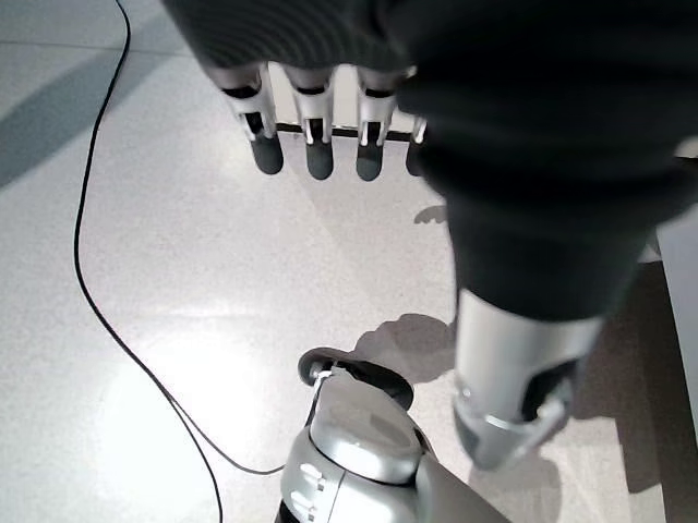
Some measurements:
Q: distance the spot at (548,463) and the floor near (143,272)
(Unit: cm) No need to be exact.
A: 70 cm
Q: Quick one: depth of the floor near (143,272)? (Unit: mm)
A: 557 mm
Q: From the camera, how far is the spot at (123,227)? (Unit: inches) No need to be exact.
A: 23 in
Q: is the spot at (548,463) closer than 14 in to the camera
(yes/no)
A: no
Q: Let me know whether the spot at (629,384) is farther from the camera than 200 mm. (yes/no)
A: yes
